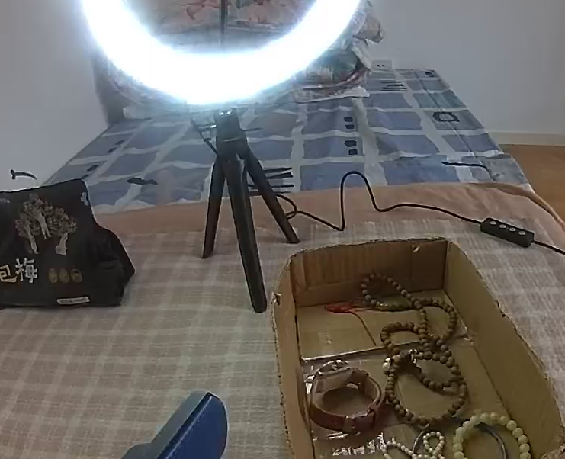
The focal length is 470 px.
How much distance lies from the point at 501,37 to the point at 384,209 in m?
1.289

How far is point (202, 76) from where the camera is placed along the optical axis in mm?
422

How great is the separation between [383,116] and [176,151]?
0.483 meters

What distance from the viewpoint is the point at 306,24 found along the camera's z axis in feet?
1.302

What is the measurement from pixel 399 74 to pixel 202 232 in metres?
1.128

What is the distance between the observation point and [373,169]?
79.3cm

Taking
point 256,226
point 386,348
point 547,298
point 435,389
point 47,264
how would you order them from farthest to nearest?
point 256,226 → point 47,264 → point 547,298 → point 386,348 → point 435,389

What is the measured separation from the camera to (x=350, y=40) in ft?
3.753

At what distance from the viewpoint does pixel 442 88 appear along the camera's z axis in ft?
4.277

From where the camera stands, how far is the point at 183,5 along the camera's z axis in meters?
1.160

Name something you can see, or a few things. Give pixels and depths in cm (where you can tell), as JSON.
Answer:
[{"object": "pale bangle", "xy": [495, 437]}, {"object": "brown watch", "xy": [345, 401], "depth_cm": 35.6}]

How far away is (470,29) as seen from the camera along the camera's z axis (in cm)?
151.5

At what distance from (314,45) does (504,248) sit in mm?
325

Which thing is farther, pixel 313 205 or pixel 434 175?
pixel 434 175

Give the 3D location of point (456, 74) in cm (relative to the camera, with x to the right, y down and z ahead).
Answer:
(62.2, -59.5, 160.9)

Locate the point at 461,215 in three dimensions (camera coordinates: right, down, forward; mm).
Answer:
(239, -20, 598)

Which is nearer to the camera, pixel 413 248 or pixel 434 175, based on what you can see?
pixel 413 248

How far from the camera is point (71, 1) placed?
3.405ft
